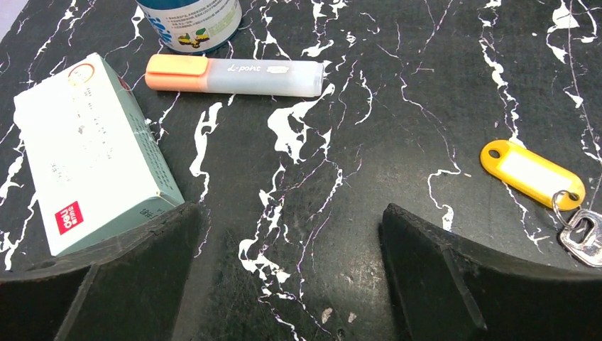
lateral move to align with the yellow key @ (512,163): 11.4 cm right
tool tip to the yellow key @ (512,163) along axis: 2.2 cm
